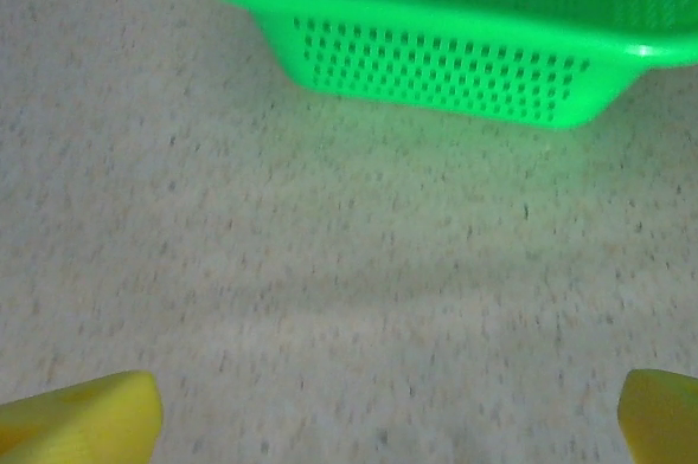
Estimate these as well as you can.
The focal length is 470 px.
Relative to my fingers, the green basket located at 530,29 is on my right.
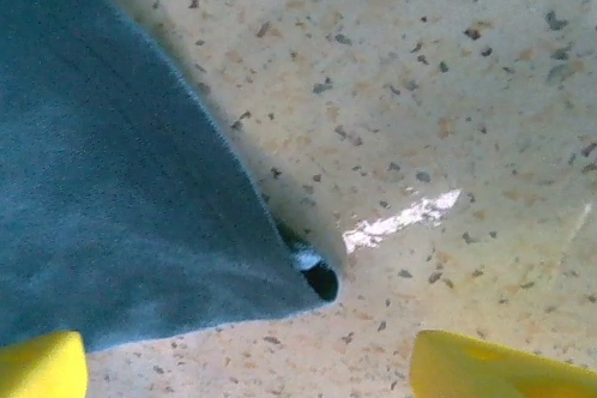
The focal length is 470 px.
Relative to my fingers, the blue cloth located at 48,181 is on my left.
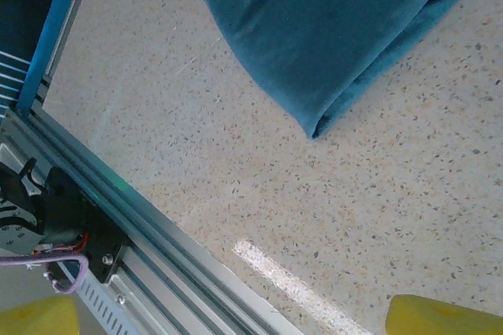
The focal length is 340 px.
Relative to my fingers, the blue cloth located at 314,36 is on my right.
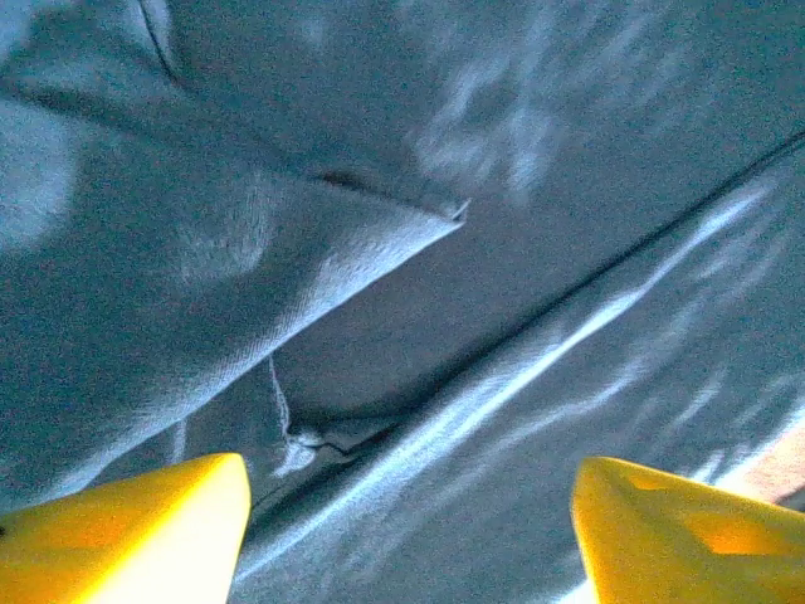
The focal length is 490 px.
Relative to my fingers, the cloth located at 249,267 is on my left.
